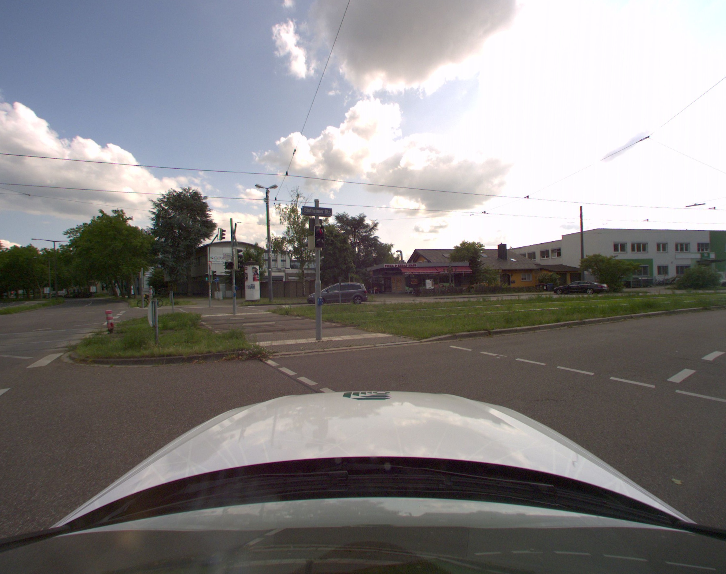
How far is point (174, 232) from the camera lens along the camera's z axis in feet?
158

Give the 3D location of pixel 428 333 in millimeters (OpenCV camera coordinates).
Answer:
(1766, 1227, 7724)

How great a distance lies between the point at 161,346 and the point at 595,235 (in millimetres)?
57804

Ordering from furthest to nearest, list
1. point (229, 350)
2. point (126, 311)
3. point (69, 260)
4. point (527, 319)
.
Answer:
point (69, 260), point (126, 311), point (527, 319), point (229, 350)

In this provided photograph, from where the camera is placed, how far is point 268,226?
26.2m

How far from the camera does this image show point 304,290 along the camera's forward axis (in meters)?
37.0

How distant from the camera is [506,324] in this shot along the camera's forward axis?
8.61 m

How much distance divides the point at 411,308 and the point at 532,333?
8707mm

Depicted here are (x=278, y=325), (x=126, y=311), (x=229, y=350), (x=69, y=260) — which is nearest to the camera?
(x=229, y=350)

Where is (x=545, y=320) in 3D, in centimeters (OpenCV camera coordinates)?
(582, 105, 918)

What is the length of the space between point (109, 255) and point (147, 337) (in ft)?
148

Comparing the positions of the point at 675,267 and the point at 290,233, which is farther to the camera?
the point at 675,267

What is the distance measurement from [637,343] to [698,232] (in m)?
67.8

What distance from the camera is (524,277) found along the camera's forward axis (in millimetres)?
45404

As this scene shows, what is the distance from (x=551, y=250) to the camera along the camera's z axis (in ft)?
176

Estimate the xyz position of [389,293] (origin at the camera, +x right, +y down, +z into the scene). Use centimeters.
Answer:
(347, 90, 3775)

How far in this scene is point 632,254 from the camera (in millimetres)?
46141

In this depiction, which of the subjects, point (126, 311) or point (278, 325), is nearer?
point (278, 325)

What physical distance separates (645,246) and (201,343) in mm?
67700

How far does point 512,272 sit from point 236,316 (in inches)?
1680

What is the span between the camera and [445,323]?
30.7ft

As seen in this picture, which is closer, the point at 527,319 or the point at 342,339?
the point at 342,339

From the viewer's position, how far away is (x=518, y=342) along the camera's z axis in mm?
6930
